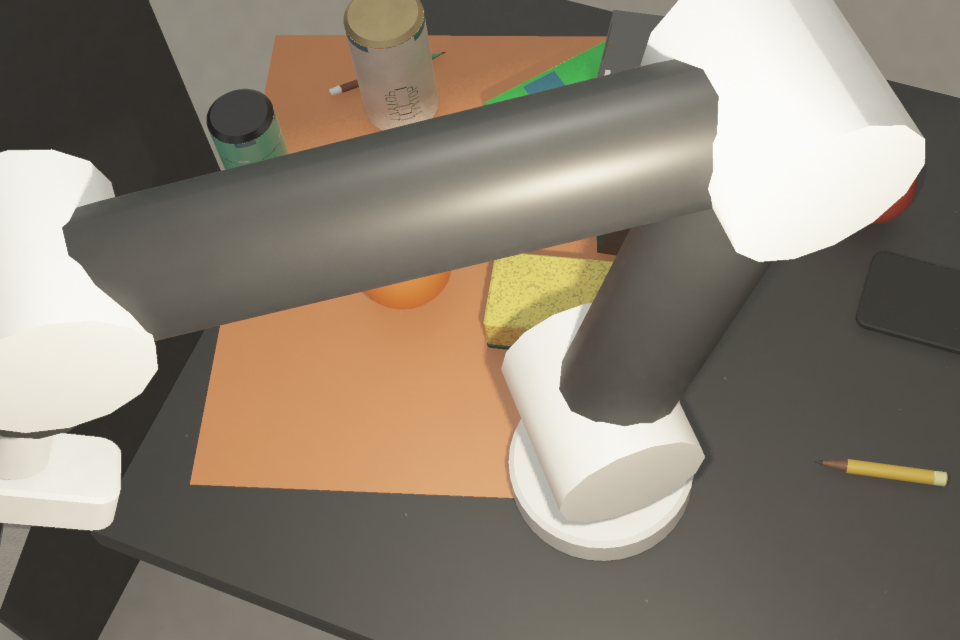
How much distance separates the camera from the spot at pixel [586, 517]? I need it in mm.
Answer: 926
How far is the pen @ [888, 471] from me, looking through this camera? I need it in mm.
Answer: 1002
I need to know which of the spot at pixel [609, 287] and the can @ [392, 61] is farther from the camera.
Answer: can @ [392, 61]
depth check: the spot at pixel [591, 506] vs the spot at pixel [958, 308], which is farther
Answer: spot at pixel [958, 308]
How far is the spot at pixel [925, 331] from me, looking through this camera? I need it in mm.
Answer: 1057
